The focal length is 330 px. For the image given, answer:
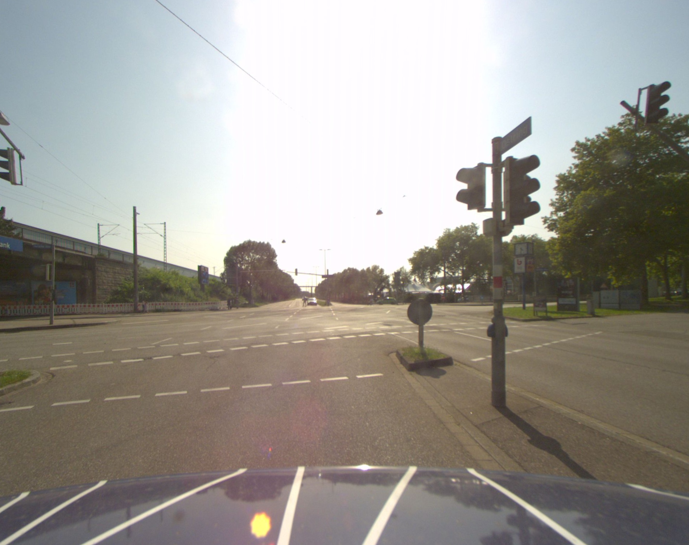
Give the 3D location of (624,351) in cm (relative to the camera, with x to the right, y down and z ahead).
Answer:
(793, 234, 1054)

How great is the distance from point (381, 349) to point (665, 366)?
6.45 metres

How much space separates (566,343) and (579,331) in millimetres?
4711

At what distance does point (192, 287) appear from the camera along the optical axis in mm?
45920

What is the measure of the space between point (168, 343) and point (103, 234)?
52.9 metres

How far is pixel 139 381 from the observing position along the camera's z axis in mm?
6043

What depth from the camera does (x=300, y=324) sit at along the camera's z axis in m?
17.3

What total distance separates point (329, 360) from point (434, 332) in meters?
7.58

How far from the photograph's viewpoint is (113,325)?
57.4ft

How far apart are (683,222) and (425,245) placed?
48313 millimetres

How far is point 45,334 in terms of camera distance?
44.2ft

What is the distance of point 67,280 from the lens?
3007cm

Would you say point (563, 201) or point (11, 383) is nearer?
point (11, 383)

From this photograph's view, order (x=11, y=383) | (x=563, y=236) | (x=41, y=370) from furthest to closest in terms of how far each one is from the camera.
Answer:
(x=563, y=236)
(x=41, y=370)
(x=11, y=383)

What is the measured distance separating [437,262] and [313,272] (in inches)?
1311

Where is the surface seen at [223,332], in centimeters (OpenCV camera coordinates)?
(-550, 270, 1400)

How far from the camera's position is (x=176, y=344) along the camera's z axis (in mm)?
10745

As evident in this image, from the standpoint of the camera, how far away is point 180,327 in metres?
16.3

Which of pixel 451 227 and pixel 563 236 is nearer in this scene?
pixel 563 236

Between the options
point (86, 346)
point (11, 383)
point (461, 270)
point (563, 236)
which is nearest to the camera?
point (11, 383)

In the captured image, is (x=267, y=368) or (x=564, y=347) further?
(x=564, y=347)

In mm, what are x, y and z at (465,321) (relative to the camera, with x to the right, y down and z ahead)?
(6592, 2879, 19523)

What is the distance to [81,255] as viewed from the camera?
101ft
